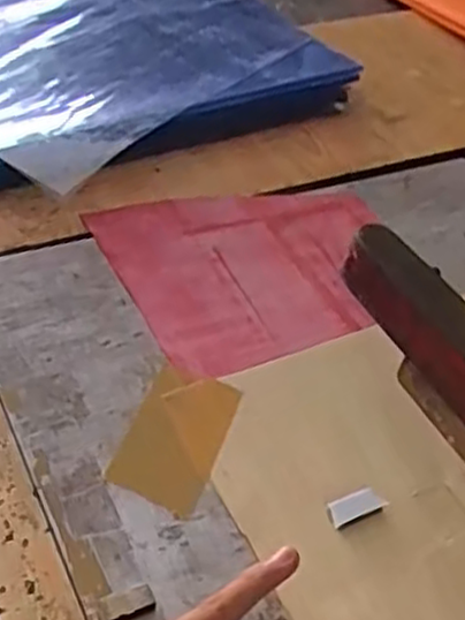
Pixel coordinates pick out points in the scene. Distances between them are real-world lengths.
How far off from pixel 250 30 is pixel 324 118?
0.12m

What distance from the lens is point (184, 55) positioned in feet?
2.23

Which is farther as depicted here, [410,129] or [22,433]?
[410,129]

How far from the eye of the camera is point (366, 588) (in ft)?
1.22

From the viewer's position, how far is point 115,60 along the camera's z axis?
2.123 feet

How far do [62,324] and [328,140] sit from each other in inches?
11.82

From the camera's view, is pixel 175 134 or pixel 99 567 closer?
pixel 99 567

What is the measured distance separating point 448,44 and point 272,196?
0.30 m

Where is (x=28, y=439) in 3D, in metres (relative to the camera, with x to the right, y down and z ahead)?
(-0.104, 0.066, 0.406)

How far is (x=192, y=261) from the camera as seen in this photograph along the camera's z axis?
51.4 centimetres

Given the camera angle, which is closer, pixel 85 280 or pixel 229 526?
pixel 229 526

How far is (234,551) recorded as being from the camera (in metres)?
0.38

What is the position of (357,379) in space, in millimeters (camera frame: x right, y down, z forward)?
(69, 39, 458)

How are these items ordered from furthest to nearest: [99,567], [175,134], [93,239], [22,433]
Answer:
[175,134], [93,239], [22,433], [99,567]

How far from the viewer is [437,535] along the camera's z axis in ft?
1.30

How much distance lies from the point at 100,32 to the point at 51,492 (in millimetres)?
441

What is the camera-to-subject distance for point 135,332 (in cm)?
46.6

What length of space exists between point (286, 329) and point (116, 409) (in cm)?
11.8

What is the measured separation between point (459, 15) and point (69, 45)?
0.39m

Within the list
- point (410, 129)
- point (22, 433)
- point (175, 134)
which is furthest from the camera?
point (410, 129)

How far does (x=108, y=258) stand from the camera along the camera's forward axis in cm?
50.9

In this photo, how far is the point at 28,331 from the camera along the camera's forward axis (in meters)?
0.46

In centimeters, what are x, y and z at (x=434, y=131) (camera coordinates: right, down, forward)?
(16.7, -14.7, 69.0)
